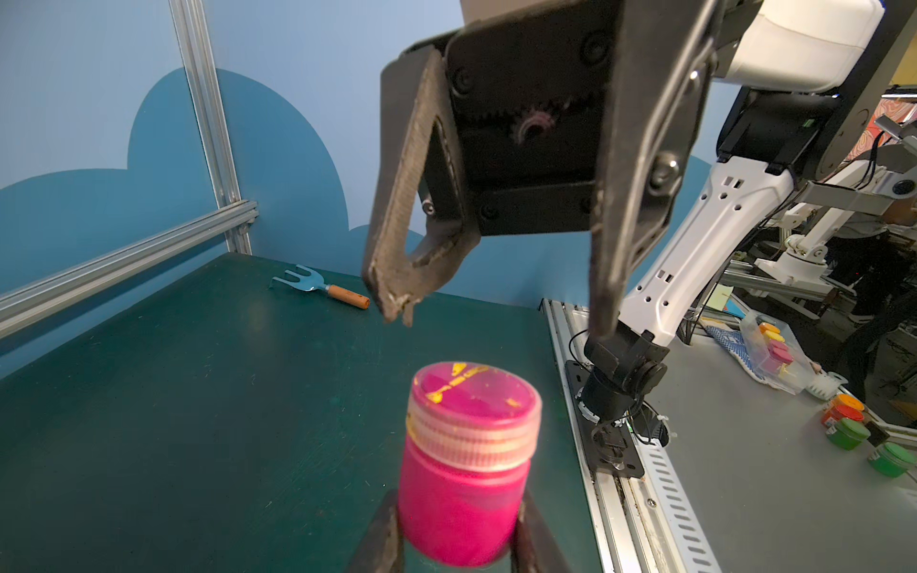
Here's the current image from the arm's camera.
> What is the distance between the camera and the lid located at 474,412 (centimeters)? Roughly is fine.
around 7 centimeters
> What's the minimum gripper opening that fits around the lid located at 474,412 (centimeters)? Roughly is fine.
around 3 centimeters
